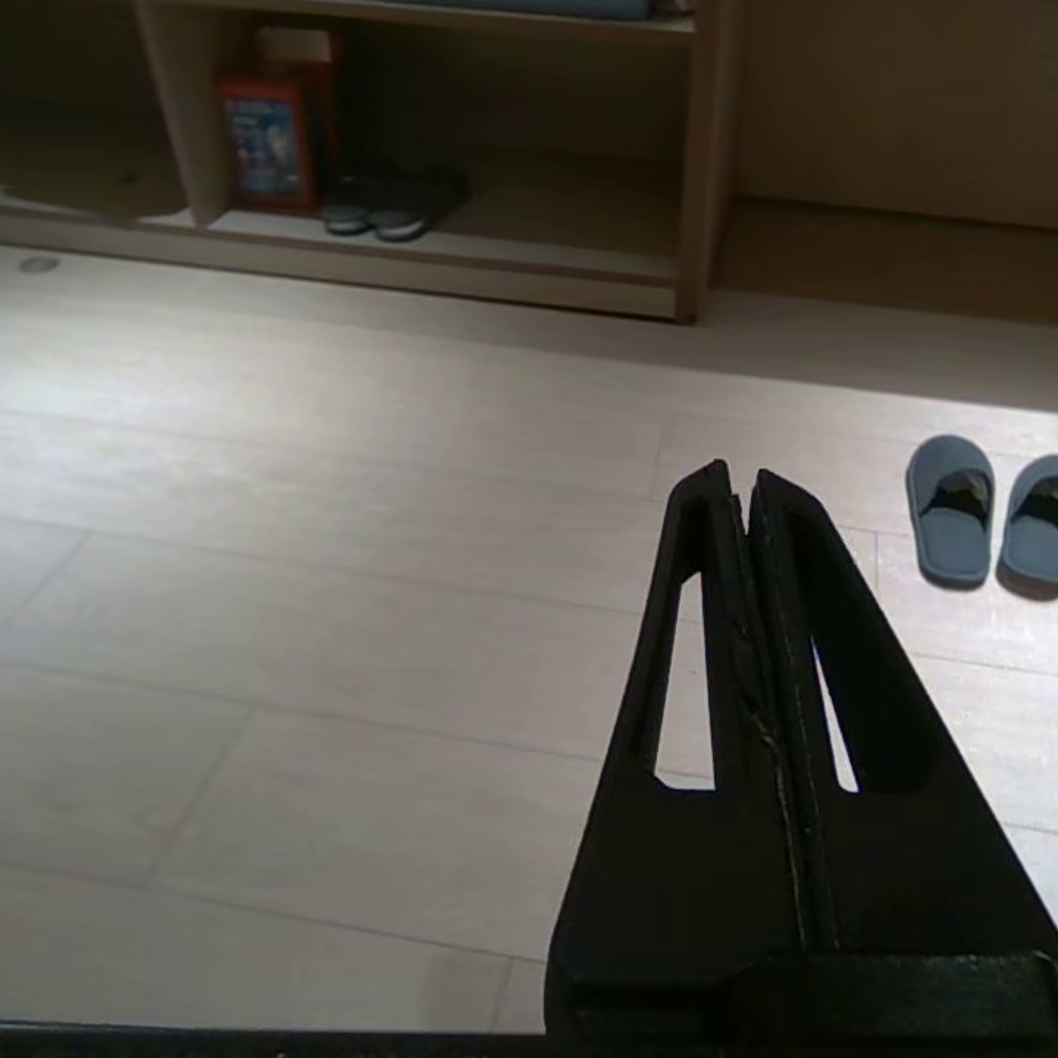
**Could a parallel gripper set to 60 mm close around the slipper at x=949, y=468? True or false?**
False

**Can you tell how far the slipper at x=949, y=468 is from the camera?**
1180 mm

